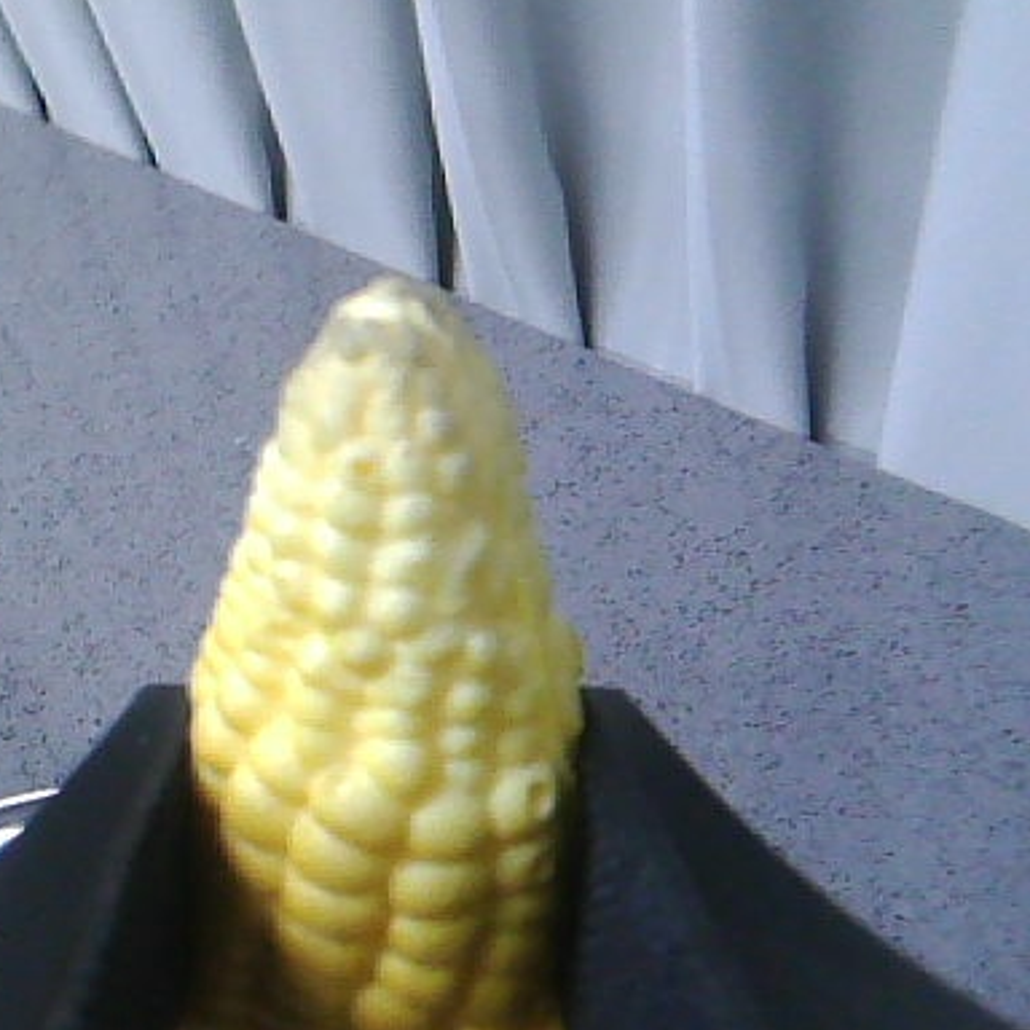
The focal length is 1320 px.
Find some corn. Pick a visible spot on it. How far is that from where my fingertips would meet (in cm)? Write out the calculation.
Where the fingertips would meet: pixel (389, 787), depth ≈ 12.0 cm
Corn: pixel (384, 677), depth ≈ 10.0 cm
Forward = object depth - fingertip depth = 10.0 - 12.0 = -2.0 cm
Right of the fingertips ≈ 0.0 cm
Down from the fingertips ≈ -1.3 cm
Straight-line distance = √(forward² + right² + down²) = √((-2.0)² + 0.0² + (-1.3)²) = 2.4 cm
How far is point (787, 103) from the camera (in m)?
0.453
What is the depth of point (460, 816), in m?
0.099
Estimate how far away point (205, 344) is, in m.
0.686
